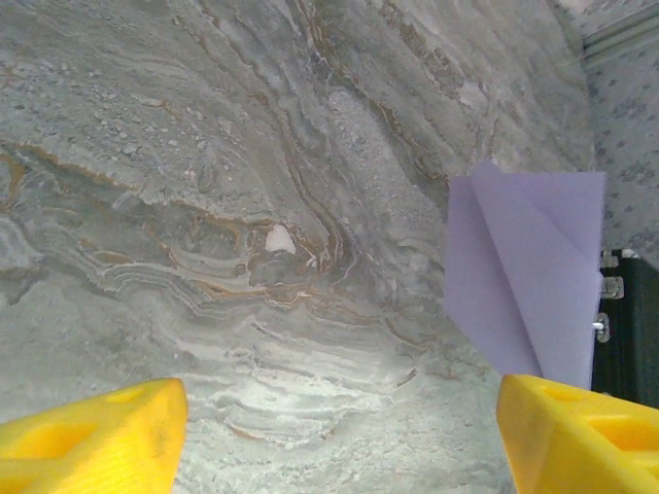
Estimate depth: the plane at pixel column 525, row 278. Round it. Estimated at 10 inches.
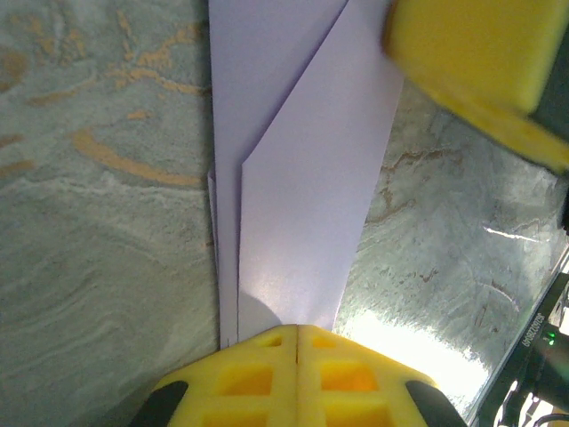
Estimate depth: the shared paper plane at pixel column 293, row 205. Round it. Estimated at 3 inches.
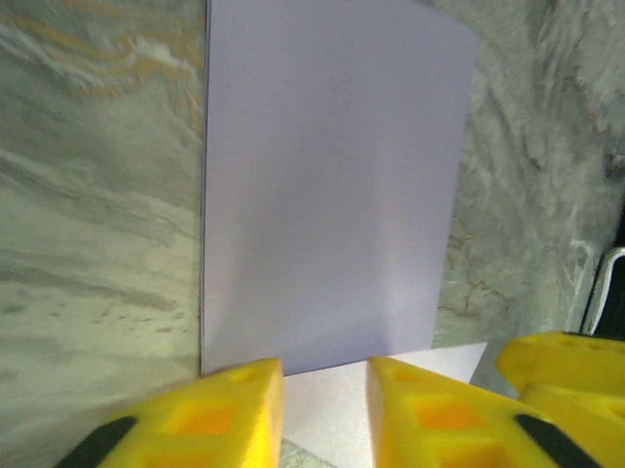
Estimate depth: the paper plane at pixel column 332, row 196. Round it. Estimated at 4 inches.
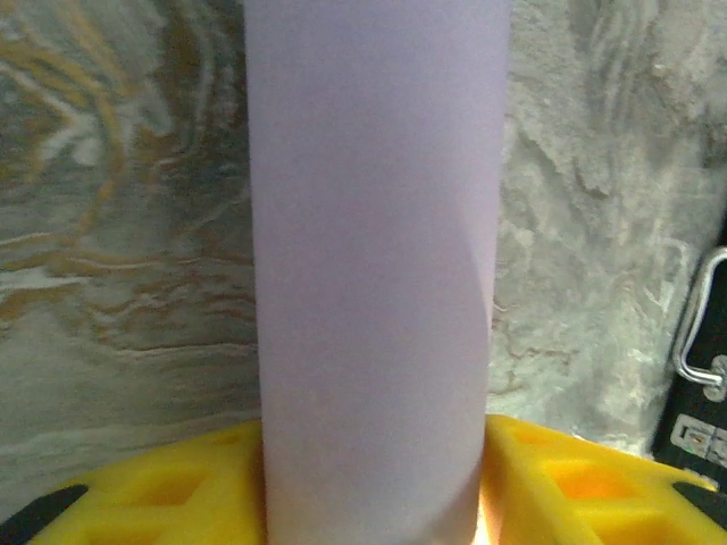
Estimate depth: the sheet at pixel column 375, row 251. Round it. Estimated at 2 inches.
